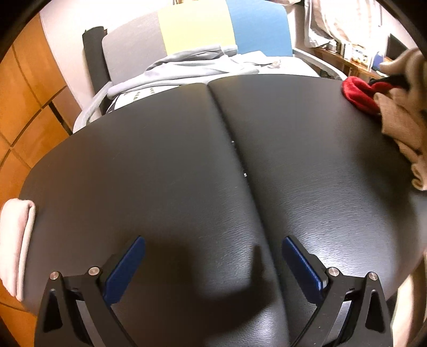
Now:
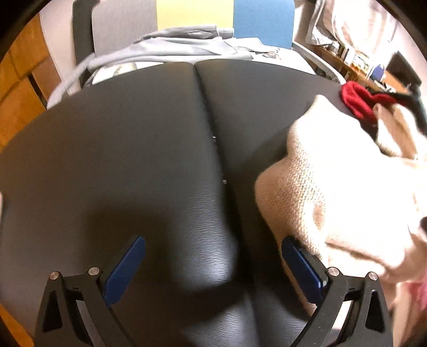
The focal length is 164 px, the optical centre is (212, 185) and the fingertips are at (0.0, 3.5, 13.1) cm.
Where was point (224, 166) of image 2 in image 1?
[245, 169]
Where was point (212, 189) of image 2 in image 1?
[234, 191]
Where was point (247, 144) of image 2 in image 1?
[264, 149]
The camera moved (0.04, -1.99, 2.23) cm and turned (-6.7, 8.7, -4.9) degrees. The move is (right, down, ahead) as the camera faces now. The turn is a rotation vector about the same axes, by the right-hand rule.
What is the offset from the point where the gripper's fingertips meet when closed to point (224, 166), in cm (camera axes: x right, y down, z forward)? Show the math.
In image 1: (245, 169)
Lens distortion: small
With the camera's turn undone = (245, 169) rotated by (6.7, -8.7, 4.9) degrees = (222, 152)
Parallax in y = 152 - 166 = -14 px
Pixels from centre = 152 - 185 = -33 px
Depth = (focal length * move down - pixels from centre * move ahead) / parallax = (164 * (-1.99) - (-33) * 2.23) / (-14) = (-326.36 - (-73.59)) / (-14) = -252.77 / (-14) = 18.1 cm
Right of the camera = (x - centre x) * depth / focal length = (224 - 212) * 18.1 / 164 = 1.3 cm
Down from the camera = (y - centre y) * depth / focal length = (166 - 185) * 18.1 / 164 = -2.1 cm
From the fingertips = (right, down, depth) - fingertips = (1.3, -2.1, 18.1) - (0.0, 3.5, 13.1) = (1.3, -5.6, 5.0) cm
Between the fingers? no
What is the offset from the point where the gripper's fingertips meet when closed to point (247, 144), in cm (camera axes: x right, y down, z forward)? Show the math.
In image 1: (264, 149)
Lens distortion: too large to triangulate
Depth ~ 19.1 cm
Right of the camera ~ 4.2 cm
Down from the camera ~ -4.9 cm
From the fingertips = (right, down, depth) - fingertips = (4.2, -4.9, 19.1) - (0.0, 3.5, 13.1) = (4.2, -8.4, 6.0) cm
Between the fingers? no
